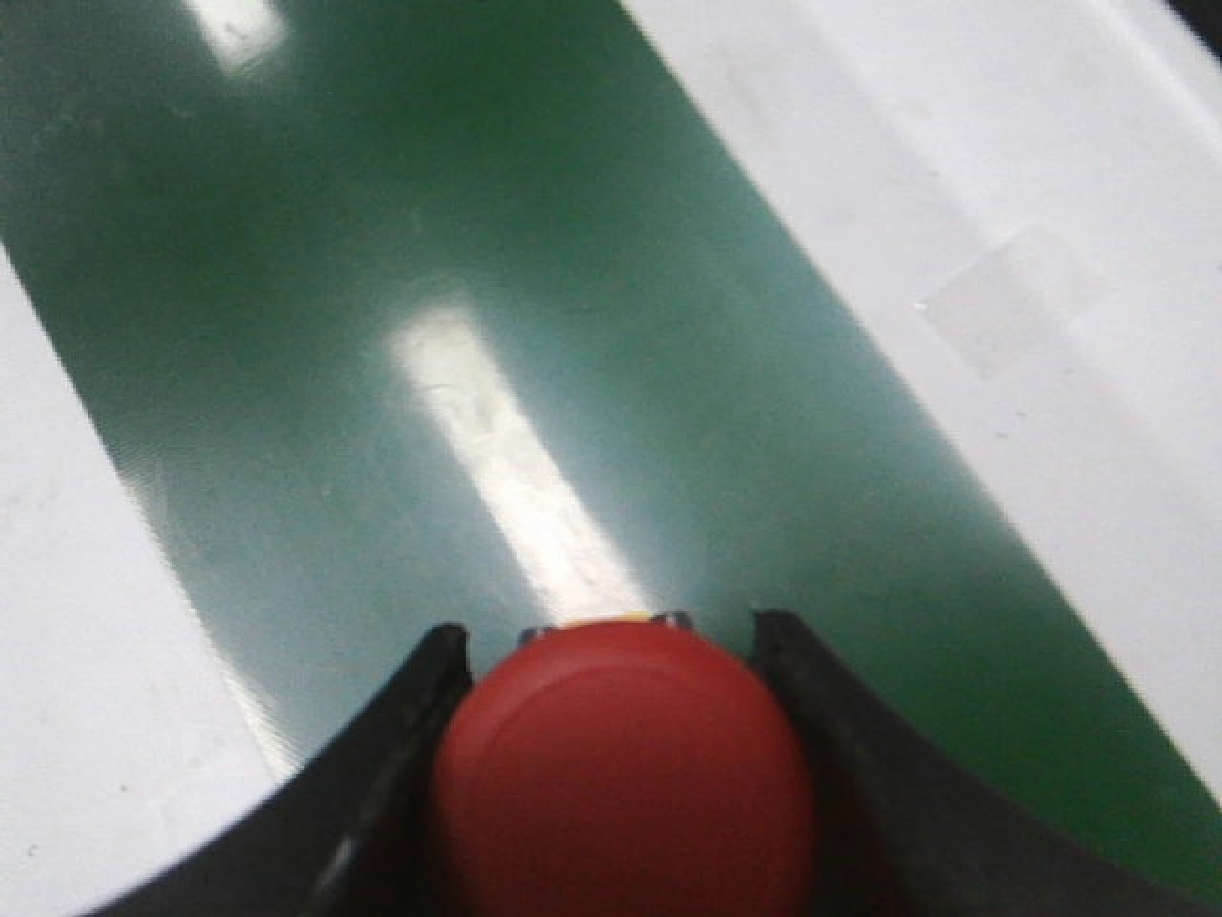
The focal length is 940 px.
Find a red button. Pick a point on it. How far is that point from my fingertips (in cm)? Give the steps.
Where the fingertips would meet: pixel (629, 694), depth ≈ 11.7 cm
Red button: pixel (621, 774), depth ≈ 8.8 cm
Ahead = object depth - fingertip depth = 8.8 - 11.7 = -2.9 cm
Right of the fingertips ≈ -0.1 cm
Down from the fingertips ≈ 0.0 cm
Distance = sqrt(ahead^2 + right^2 + down^2) = sqrt((-2.9)^2 + (-0.1)^2 + 0.0^2) = 2.9 cm
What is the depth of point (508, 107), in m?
0.22
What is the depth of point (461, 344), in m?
0.20
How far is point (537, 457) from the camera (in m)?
0.20
